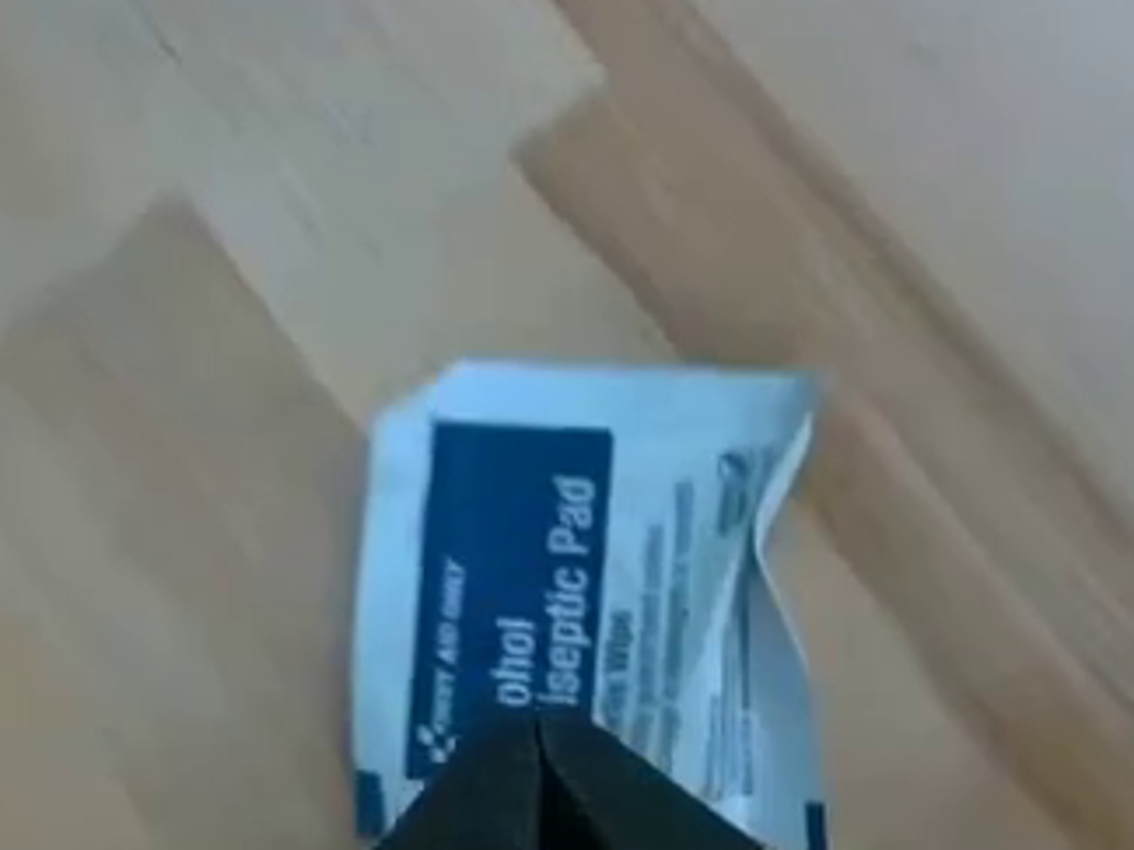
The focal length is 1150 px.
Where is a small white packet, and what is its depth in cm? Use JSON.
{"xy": [579, 487], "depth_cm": 11.4}
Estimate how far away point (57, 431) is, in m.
0.13
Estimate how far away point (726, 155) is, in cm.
11.5
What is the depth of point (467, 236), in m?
0.12
